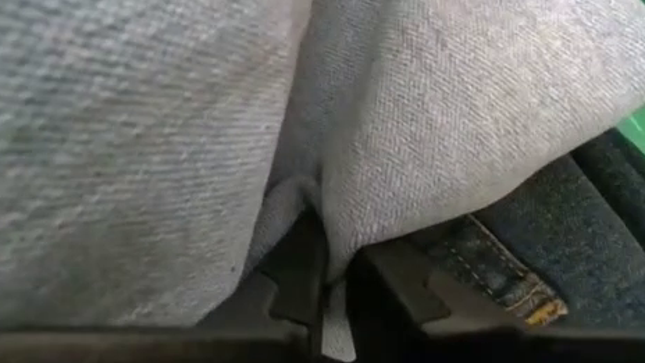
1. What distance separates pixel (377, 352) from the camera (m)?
0.076 m
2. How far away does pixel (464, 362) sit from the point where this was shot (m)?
0.052 m
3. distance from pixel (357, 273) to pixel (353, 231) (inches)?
0.3 in
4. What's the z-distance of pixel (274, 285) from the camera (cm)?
6.7 cm
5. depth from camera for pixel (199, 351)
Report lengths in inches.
1.3 in
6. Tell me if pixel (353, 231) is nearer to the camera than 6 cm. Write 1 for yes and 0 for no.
0
